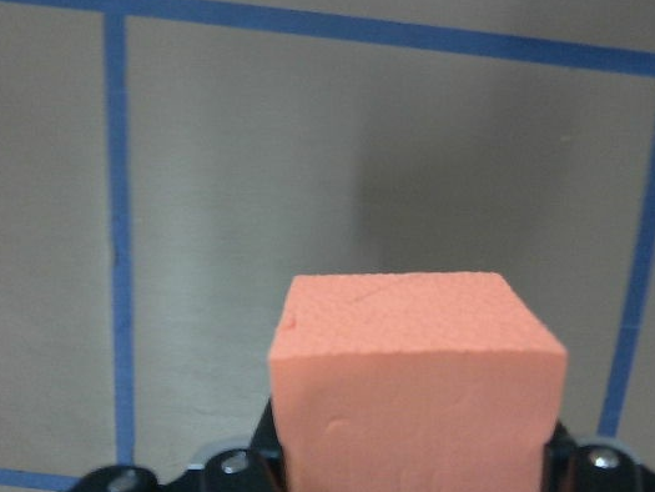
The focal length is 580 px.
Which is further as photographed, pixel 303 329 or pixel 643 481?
pixel 303 329

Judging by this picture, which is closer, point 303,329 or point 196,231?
point 303,329

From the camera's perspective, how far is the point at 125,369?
0.293m

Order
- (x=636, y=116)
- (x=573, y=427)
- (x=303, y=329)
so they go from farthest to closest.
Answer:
(x=573, y=427) > (x=636, y=116) > (x=303, y=329)

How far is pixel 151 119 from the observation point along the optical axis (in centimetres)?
26.6

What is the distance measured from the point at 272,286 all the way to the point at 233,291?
0.019m

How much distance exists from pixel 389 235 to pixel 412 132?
47 mm

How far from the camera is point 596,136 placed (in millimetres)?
251

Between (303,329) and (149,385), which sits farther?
(149,385)

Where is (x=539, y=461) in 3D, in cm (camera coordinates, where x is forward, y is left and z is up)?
(10.4, -3.9, -4.0)

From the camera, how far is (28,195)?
277 mm

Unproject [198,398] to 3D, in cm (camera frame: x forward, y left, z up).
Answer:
(29.3, 6.4, -7.6)

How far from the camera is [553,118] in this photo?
0.251 metres

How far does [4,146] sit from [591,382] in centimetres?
29.6

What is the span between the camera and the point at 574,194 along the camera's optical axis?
0.844 feet

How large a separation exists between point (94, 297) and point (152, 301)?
0.028 m

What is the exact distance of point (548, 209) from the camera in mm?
260

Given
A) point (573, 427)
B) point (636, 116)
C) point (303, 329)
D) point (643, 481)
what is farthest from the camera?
point (573, 427)

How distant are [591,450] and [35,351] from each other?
10.63 inches

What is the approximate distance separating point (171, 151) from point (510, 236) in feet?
0.520

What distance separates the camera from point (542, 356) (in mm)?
109

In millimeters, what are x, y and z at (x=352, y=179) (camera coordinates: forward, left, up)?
(264, -11, 30)

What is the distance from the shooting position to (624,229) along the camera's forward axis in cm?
25.9
